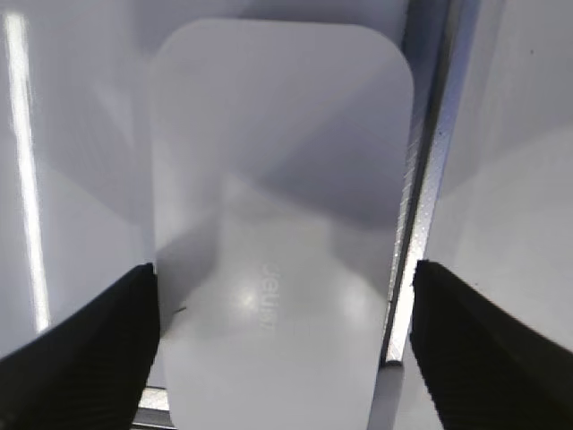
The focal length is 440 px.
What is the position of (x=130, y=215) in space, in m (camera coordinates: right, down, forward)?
(-0.055, 0.006, 0.154)

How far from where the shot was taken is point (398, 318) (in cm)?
15.5

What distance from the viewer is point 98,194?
6.00 inches

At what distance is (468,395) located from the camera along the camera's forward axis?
0.09 metres

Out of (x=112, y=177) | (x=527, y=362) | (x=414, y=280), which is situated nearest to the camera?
(x=527, y=362)

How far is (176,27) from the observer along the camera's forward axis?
131 mm

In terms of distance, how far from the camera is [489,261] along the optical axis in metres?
0.16

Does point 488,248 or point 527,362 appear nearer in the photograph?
point 527,362

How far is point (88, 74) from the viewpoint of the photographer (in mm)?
138

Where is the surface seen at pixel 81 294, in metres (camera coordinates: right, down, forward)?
(-0.078, 0.036, 0.167)

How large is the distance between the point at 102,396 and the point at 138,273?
30 mm

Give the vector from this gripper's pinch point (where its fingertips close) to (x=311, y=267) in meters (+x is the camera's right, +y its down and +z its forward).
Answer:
(0.007, -0.007, -0.004)

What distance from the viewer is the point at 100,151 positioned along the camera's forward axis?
0.15m

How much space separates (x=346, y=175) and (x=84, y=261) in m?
0.11

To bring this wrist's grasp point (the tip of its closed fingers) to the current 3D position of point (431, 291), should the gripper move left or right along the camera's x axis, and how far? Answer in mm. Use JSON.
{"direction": "right", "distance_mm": 35}

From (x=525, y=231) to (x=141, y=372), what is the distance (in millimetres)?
130

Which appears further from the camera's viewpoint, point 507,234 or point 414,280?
point 507,234

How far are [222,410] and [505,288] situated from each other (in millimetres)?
107

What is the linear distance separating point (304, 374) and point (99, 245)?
0.09 meters

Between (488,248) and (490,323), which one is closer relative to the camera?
(490,323)

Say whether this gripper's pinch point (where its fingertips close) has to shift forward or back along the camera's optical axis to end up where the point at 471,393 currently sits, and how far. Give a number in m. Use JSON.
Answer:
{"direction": "back", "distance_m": 0.033}

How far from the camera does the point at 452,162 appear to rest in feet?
0.48

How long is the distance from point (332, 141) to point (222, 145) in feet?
0.09

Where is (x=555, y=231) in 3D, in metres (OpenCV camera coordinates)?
(0.091, 0.011, 0.152)

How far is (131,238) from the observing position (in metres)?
0.16

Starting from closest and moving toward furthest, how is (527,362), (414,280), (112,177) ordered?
(527,362)
(414,280)
(112,177)

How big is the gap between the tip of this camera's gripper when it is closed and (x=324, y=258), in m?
0.01
